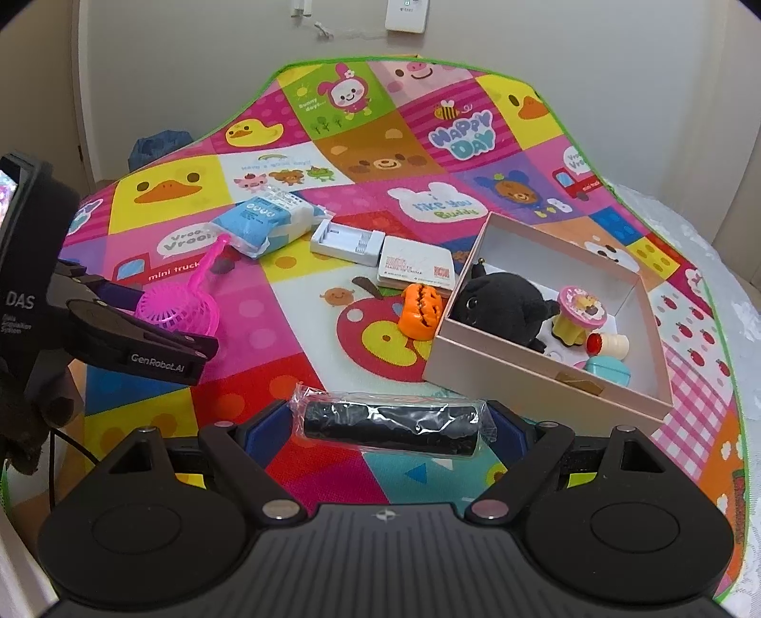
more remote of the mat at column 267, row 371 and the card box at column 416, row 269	card box
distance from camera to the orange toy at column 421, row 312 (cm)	30.2
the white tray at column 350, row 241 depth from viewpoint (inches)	15.6
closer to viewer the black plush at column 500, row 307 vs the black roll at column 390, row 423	black roll
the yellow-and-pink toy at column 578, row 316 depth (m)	0.296
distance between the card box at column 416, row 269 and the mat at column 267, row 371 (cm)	18.5
